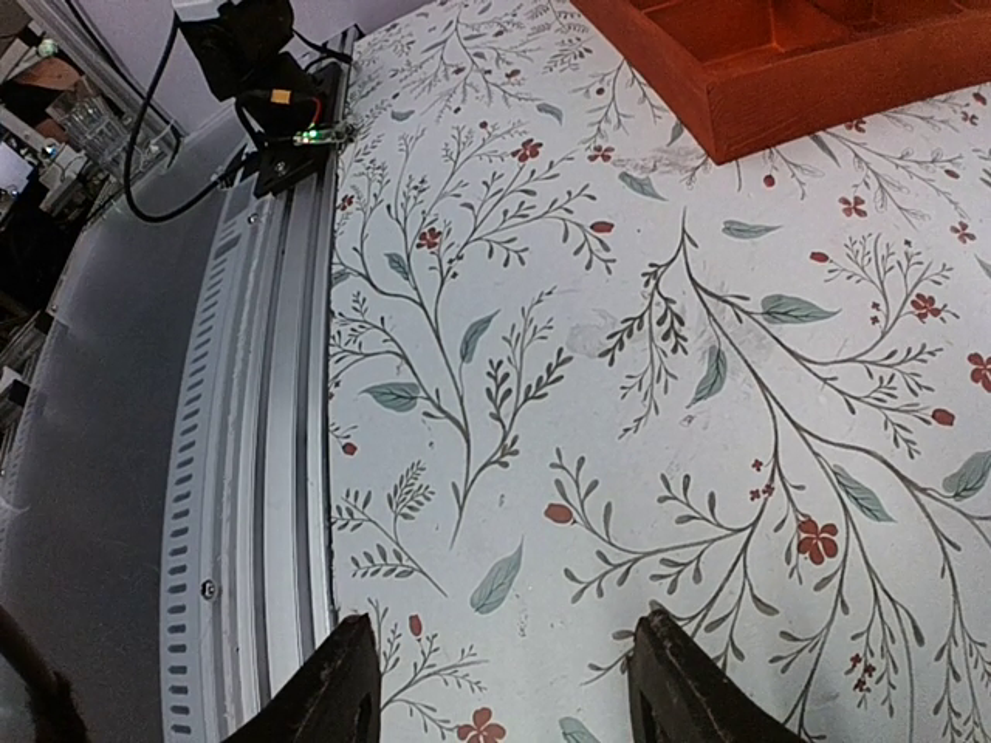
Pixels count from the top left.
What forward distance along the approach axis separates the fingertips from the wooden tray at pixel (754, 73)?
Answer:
160mm
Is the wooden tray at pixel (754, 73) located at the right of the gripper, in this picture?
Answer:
yes
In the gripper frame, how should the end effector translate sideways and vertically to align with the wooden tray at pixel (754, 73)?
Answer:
111mm right, 123mm up
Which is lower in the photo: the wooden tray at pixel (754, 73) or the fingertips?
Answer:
the fingertips
